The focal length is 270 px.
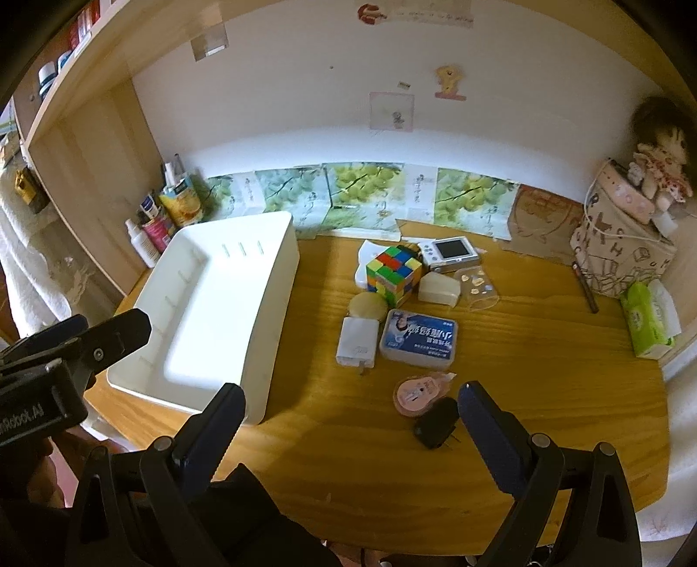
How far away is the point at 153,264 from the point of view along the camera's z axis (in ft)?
1.672

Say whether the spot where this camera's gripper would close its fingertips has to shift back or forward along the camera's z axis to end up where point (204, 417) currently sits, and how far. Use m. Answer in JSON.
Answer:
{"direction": "back", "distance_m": 0.053}

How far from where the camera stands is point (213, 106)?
37.2 centimetres

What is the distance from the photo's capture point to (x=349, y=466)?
0.269m

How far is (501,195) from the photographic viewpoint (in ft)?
1.390

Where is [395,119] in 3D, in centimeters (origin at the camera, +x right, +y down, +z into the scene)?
(7.1, -31.4, 36.6)

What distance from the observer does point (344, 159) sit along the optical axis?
0.451m

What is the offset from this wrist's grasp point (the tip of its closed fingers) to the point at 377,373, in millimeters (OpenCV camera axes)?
(30, 47, 203)

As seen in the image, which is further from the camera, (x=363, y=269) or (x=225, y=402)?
(x=363, y=269)

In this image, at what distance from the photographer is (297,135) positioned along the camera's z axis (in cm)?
42.1

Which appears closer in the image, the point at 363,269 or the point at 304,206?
the point at 363,269

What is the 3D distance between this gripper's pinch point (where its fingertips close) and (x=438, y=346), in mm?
207

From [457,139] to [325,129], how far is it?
0.232 m

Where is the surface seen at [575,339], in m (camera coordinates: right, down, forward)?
(0.355, 0.051, 0.319)

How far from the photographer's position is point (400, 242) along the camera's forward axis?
463mm

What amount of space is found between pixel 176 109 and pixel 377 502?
77.7 cm

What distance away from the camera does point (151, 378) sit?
347mm

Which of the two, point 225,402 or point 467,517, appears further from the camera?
point 467,517

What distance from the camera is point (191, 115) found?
0.386 m

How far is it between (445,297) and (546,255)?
266 millimetres

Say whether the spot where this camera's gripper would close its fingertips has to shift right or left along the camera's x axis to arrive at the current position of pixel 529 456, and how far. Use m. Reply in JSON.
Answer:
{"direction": "right", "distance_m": 0.051}

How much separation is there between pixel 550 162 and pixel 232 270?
2.038 ft

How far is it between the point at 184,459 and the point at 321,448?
10.09 inches

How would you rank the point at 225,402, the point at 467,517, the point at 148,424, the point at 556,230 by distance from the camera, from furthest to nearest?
the point at 556,230
the point at 148,424
the point at 467,517
the point at 225,402

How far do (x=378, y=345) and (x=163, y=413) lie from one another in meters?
0.345

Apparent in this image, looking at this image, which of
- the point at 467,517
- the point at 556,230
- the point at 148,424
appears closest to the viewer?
the point at 467,517

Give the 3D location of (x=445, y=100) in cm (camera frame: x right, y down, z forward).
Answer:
(14.7, -32.9, 31.6)
